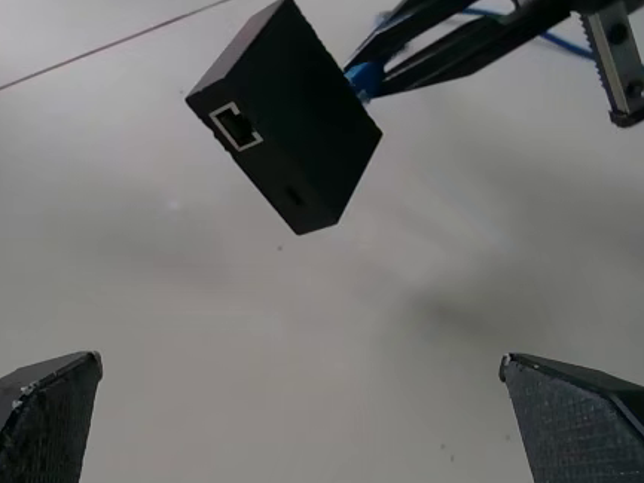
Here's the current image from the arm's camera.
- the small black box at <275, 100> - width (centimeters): 5
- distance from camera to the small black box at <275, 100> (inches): 6
